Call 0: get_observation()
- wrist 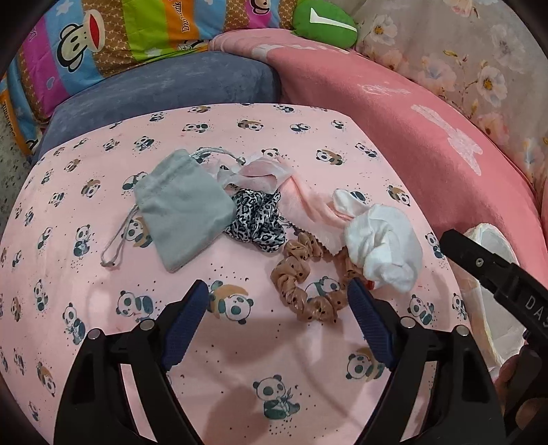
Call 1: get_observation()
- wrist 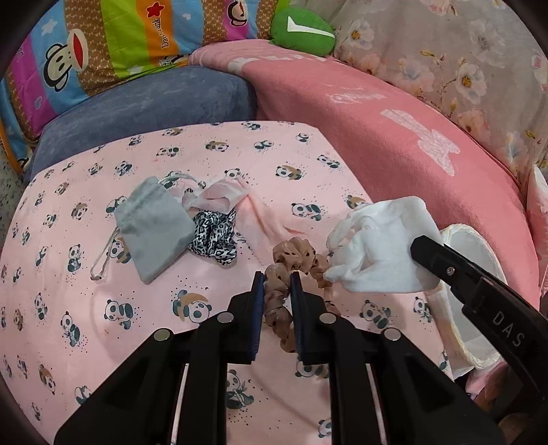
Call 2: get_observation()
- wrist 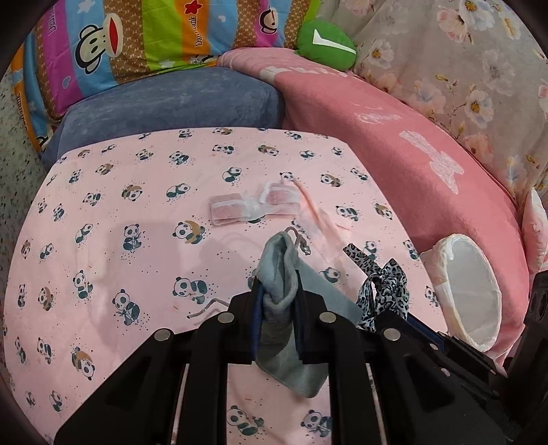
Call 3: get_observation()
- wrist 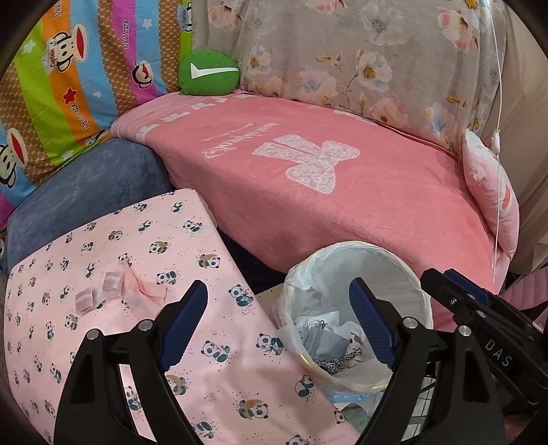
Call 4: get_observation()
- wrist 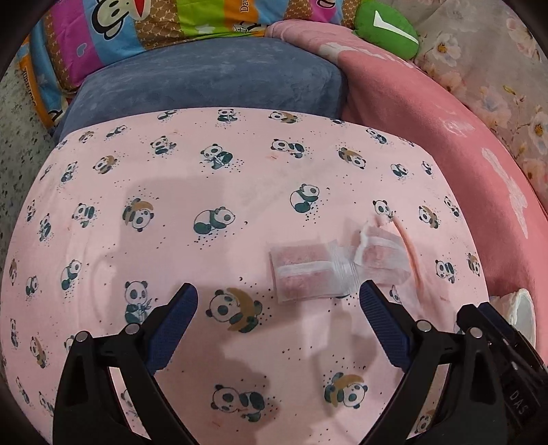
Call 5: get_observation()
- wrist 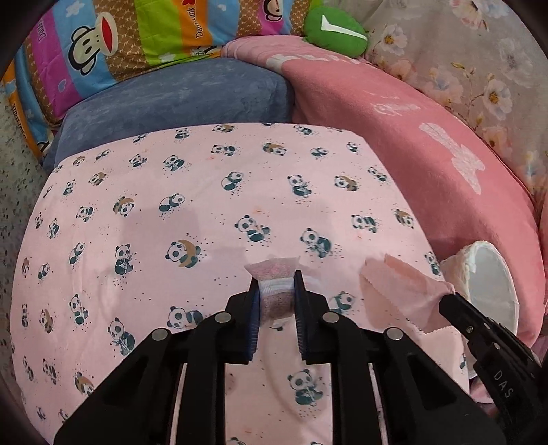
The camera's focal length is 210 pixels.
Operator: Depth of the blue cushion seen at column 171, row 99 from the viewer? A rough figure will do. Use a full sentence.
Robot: The distance from the camera to the blue cushion seen at column 171, row 99 is 39 centimeters.
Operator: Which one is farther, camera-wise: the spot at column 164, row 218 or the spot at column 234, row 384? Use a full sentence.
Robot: Looking at the spot at column 164, row 218 and the spot at column 234, row 384, the one further back is the spot at column 164, row 218.
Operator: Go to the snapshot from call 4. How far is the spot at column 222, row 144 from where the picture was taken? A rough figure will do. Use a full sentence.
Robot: The estimated depth of the spot at column 222, row 144 from the camera is 20 centimeters.
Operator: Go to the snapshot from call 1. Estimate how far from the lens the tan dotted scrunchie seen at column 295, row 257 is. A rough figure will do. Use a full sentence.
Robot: The tan dotted scrunchie seen at column 295, row 257 has a depth from the camera of 13 centimeters.
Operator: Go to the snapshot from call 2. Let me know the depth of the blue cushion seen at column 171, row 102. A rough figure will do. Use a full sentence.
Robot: By my estimate, the blue cushion seen at column 171, row 102 is 43 centimeters from the camera.
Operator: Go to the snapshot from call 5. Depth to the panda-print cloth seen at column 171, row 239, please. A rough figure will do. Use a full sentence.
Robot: The panda-print cloth seen at column 171, row 239 has a depth from the camera of 20 centimeters.
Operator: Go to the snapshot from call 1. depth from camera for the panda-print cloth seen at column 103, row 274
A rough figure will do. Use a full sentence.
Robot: From where the picture was taken, the panda-print cloth seen at column 103, row 274 is about 15 centimeters away.
